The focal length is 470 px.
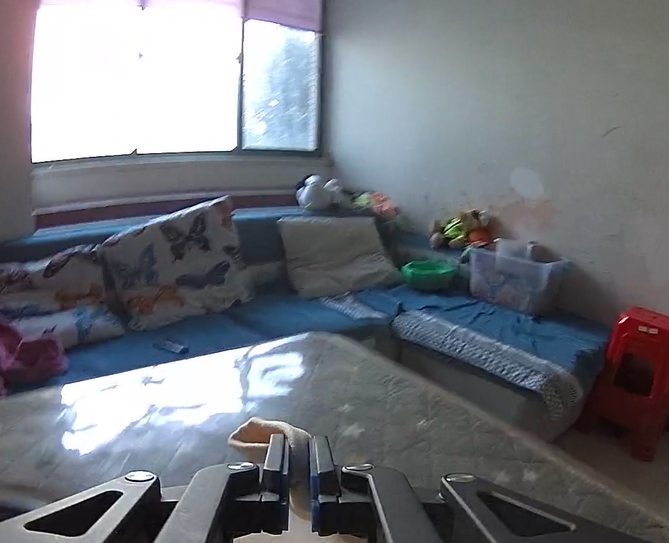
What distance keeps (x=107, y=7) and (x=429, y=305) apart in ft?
8.223

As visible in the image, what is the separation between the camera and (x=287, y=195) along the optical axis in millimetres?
2722

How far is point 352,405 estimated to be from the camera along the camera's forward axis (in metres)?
0.584

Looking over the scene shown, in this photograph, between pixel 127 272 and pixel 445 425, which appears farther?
pixel 127 272

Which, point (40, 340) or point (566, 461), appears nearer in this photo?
point (566, 461)

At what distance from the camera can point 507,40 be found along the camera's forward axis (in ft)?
6.963

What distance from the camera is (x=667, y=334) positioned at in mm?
1412

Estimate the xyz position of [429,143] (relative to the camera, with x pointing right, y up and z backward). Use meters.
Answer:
(0.561, 0.764, -2.649)

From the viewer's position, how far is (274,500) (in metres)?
0.093

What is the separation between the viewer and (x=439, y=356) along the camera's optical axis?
1.766 m

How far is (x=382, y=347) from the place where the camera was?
6.276ft

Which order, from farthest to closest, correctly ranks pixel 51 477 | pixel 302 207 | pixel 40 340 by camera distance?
pixel 302 207, pixel 40 340, pixel 51 477

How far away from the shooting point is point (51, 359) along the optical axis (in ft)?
4.080

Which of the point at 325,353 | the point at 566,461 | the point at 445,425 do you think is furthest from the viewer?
the point at 325,353

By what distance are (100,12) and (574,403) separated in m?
3.112

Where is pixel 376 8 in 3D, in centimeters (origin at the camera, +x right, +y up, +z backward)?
(30.7, 179.3, -278.7)

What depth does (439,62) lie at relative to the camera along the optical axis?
2491 mm

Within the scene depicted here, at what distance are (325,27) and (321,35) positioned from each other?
7.7 centimetres

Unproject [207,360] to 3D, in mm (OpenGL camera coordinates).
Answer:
(-195, -134, -685)

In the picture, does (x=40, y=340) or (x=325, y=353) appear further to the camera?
(x=40, y=340)

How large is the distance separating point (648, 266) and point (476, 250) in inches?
33.15

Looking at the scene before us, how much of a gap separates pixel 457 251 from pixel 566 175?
2.303 ft

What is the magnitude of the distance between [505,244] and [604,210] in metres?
0.519
